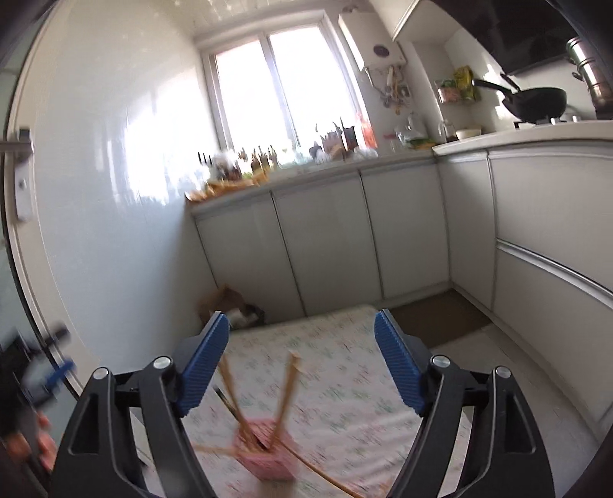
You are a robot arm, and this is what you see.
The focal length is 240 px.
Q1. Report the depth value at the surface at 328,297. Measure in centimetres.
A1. ~112.1 cm

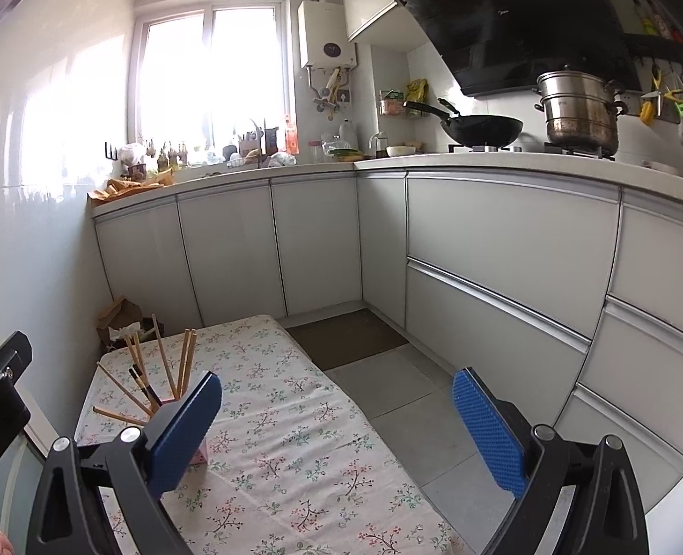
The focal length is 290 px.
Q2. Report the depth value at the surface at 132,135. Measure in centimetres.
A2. ~128.4 cm

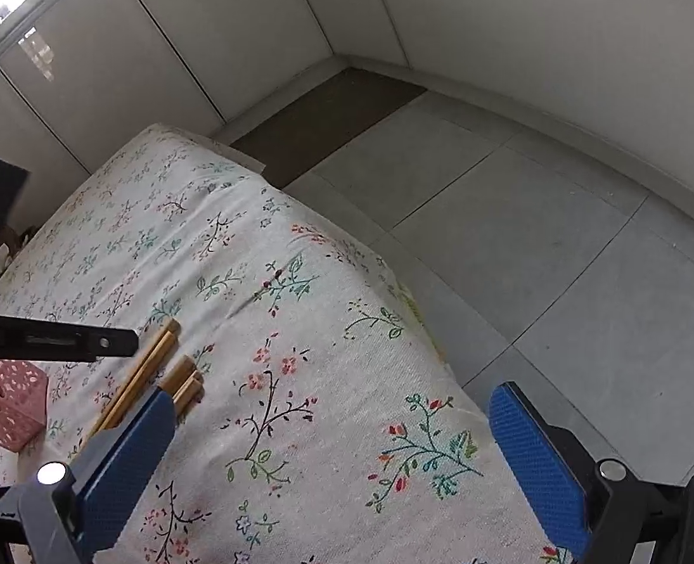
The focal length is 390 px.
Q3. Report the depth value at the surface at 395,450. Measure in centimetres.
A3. ~14.7 cm

